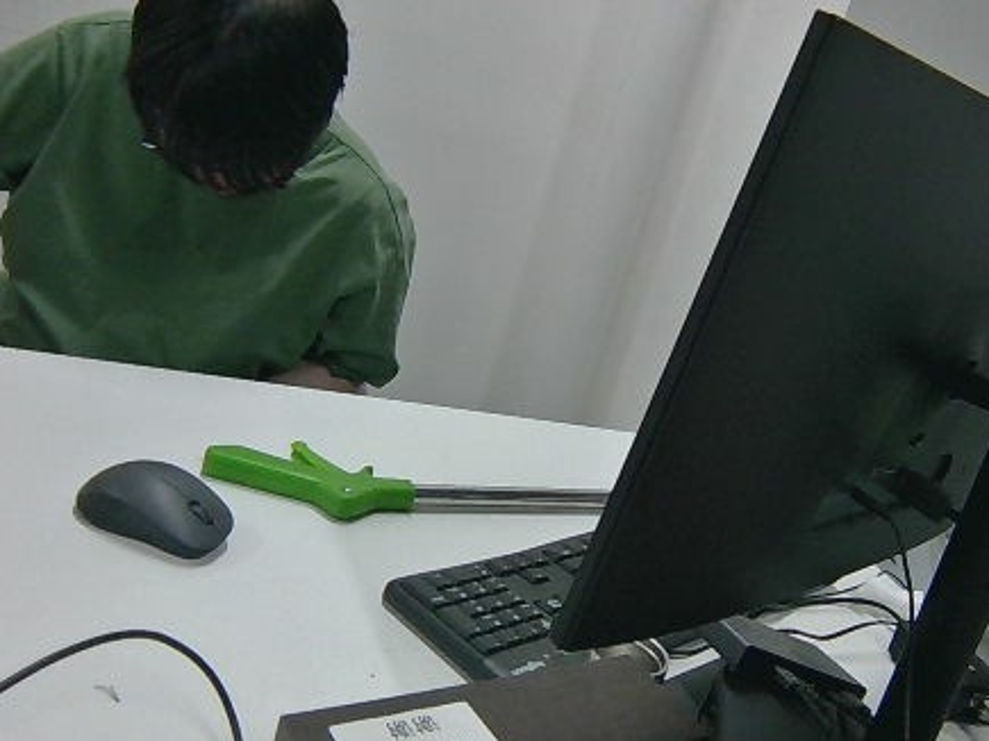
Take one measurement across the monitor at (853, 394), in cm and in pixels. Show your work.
Actual size ≈ 30.9 cm
Opposite edges: (765, 602), (981, 94)
Size in the image = √((981 − 765)² + (602 − 94)²) = 552 px
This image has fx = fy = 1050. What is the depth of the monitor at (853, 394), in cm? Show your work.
Depth = focal length × actual size ÷ size in the image = 1050 × 30.9 ÷ 552 = 58.8 cm
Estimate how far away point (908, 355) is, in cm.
60.1
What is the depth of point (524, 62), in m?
2.264
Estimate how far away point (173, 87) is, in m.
0.953
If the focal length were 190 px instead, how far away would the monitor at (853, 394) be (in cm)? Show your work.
Depth = focal length × actual size ÷ size in the image = 190 × 30.9 ÷ 552 = 10.6 cm
